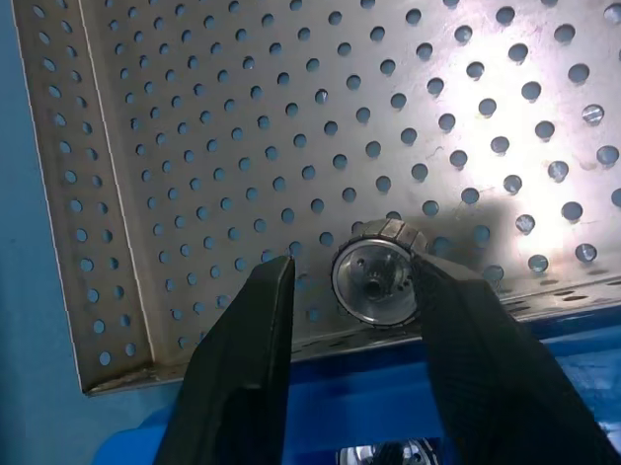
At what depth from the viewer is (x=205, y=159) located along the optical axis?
0.19 metres

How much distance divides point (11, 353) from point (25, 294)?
0.05m

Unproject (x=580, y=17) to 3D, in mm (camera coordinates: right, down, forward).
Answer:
(93, -74, 132)

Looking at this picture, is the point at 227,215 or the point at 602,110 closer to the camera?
the point at 602,110

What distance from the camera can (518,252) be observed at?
140 mm

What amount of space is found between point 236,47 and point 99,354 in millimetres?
163

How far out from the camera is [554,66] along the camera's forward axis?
0.14 m

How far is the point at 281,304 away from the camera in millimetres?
77

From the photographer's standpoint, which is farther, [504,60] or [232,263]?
[232,263]

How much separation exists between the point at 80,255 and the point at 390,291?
154mm

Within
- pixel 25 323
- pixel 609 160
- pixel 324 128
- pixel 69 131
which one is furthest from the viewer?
pixel 25 323

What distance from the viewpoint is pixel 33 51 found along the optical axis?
201mm

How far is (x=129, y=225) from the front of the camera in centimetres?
21.3

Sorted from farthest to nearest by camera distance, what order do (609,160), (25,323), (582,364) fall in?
1. (25,323)
2. (609,160)
3. (582,364)

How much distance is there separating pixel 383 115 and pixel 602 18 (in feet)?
0.26

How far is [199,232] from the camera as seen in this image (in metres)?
0.20

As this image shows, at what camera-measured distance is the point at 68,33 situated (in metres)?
0.22

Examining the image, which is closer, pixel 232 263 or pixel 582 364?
pixel 582 364

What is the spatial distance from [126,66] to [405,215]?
17.4 cm

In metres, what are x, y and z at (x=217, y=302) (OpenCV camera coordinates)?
(-0.046, 0.035, 0.191)

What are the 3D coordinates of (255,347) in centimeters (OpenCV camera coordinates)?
(-0.9, 2.0, 6.7)

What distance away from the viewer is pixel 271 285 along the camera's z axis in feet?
0.27
